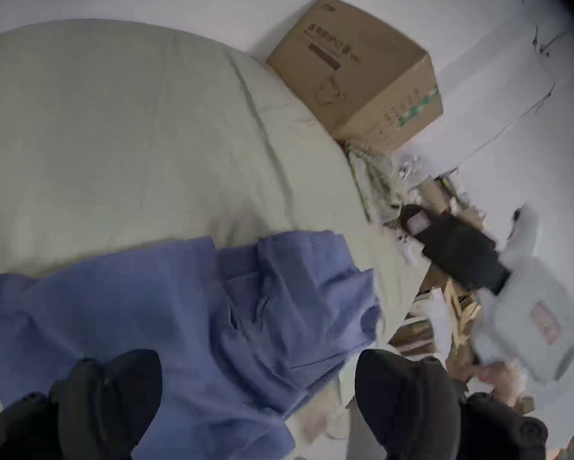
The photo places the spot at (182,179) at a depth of 23.3 centimeters.
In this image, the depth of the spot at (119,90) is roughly 23.5 centimeters.
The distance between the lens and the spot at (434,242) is 17.7 centimeters.
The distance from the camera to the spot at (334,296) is 23.6 centimeters.
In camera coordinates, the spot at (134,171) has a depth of 19.4 centimeters.
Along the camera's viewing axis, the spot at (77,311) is 9.7 centimeters out.
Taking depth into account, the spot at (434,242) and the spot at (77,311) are 29.3 centimeters apart.
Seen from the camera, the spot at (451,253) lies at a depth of 15.9 centimeters.
